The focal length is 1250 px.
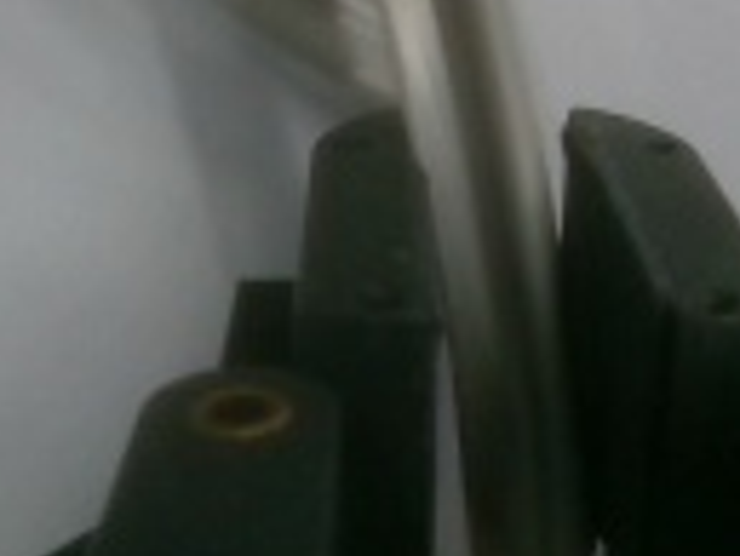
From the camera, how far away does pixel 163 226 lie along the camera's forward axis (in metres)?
0.116

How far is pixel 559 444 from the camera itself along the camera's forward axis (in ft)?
0.297

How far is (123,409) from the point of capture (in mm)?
114

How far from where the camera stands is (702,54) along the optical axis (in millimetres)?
137

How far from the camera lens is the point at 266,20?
10.1cm

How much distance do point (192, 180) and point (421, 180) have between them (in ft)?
0.115

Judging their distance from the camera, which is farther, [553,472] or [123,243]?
[123,243]

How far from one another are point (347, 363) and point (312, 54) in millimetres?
36

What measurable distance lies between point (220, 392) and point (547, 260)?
31 mm

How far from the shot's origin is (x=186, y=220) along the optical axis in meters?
0.117

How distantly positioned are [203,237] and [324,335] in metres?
0.047

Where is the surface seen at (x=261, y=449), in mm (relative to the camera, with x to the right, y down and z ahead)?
(-6, 9, 66)

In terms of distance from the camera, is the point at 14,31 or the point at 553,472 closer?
the point at 553,472

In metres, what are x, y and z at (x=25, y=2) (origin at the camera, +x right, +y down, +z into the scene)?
(-0.032, -0.026, 0.114)

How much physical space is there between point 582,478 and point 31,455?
0.049m

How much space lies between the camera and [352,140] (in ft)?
0.306

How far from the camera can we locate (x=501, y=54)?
3.58 inches

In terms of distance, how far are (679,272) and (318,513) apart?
29mm

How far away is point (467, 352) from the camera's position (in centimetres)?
9.1

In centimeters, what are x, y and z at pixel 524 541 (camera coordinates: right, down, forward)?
(1.1, 1.8, 9.0)
